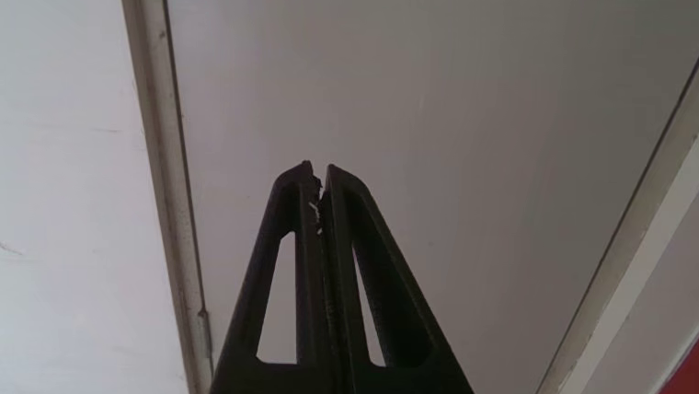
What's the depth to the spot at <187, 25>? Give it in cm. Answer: Close to 58.5 cm.
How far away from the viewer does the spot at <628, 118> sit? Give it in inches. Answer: The camera is 25.1 in from the spot at <628, 118>.
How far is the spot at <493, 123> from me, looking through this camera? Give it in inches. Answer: I'd say 25.4 in.
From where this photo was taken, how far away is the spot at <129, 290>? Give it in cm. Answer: Its depth is about 77.7 cm.
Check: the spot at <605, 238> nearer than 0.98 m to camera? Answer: Yes
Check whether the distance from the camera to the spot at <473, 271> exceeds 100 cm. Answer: No
